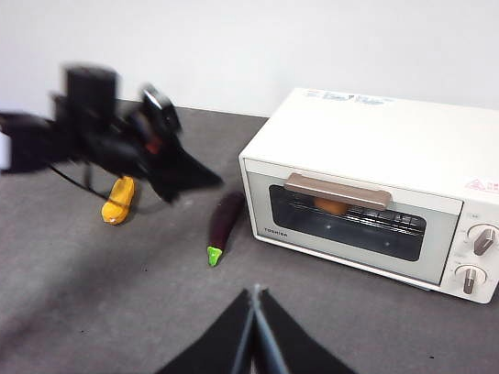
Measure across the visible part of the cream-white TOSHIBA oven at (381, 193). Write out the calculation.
Physical size ≈ 26.8 cm
Endpoints: (372, 272), (394, 99)
Apparent size = √((394 − 372)² + (272 − 99)²) = 174 px
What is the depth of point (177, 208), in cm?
81.4
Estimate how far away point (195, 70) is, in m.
1.01
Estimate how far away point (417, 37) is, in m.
0.77
